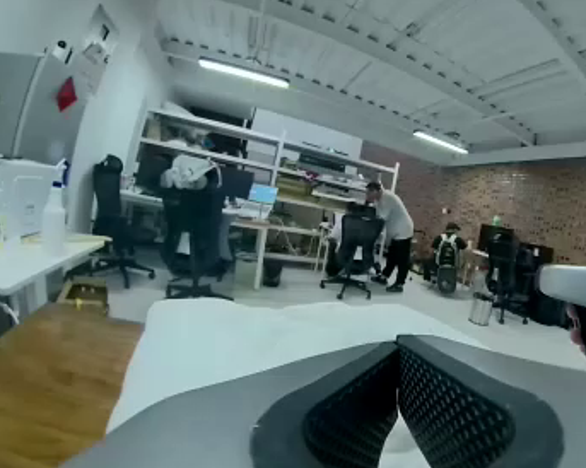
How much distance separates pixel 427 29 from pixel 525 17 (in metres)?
0.949

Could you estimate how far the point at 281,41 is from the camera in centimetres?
274.3

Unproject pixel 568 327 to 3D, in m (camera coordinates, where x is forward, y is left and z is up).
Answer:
(1.926, -3.231, -1.332)

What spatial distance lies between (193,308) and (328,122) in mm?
4294

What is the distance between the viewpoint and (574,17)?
714mm

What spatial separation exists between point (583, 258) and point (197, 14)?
5.722 meters

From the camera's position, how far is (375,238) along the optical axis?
2927 mm

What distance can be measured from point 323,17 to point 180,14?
1807 mm

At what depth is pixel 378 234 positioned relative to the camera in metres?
2.927

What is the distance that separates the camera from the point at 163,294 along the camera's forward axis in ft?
7.911

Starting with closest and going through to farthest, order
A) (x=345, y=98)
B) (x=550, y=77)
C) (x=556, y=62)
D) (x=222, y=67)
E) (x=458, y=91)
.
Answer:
(x=556, y=62)
(x=550, y=77)
(x=458, y=91)
(x=222, y=67)
(x=345, y=98)

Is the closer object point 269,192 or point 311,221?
point 269,192

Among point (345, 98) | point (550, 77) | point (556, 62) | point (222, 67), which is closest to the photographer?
point (556, 62)

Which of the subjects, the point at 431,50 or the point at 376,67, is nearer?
the point at 431,50

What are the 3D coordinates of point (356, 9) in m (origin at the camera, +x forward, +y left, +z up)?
(1.806, -0.418, 2.040)

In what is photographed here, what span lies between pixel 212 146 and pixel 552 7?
4183mm

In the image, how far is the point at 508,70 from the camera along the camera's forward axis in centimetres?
169.7

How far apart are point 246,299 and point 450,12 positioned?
10.528ft

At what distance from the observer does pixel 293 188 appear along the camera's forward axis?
149.78 inches

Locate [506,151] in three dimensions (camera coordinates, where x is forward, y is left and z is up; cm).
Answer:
(321.1, -355.7, 141.2)

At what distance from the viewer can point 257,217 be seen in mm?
2984

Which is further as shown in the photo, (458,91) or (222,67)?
(222,67)

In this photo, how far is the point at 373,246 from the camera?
2948mm
